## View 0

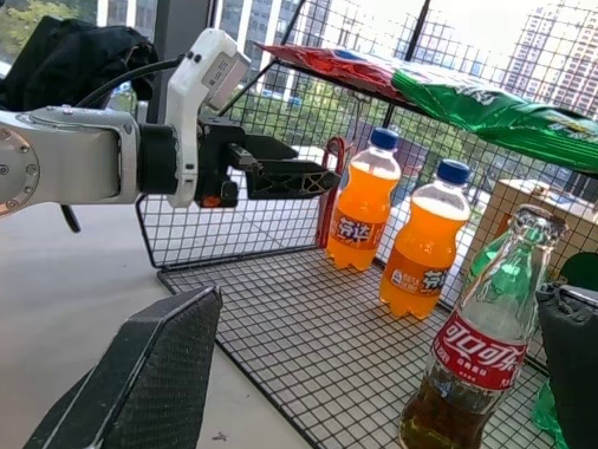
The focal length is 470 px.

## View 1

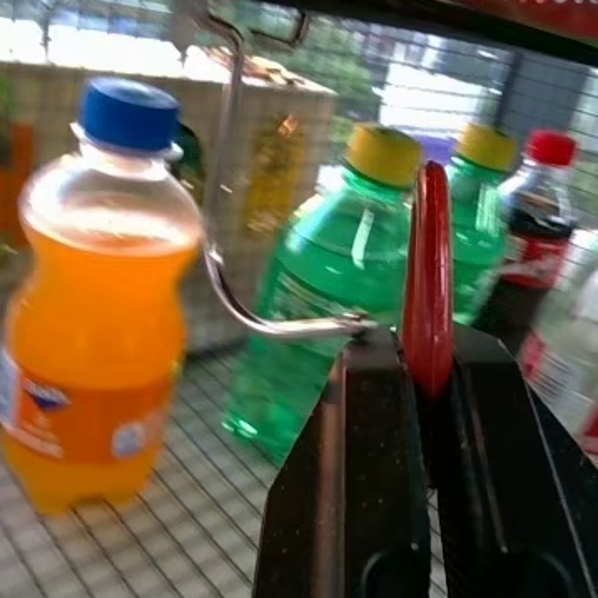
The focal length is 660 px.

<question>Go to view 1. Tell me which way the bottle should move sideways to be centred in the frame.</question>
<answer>Right.</answer>
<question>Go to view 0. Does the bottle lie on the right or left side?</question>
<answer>Right.</answer>
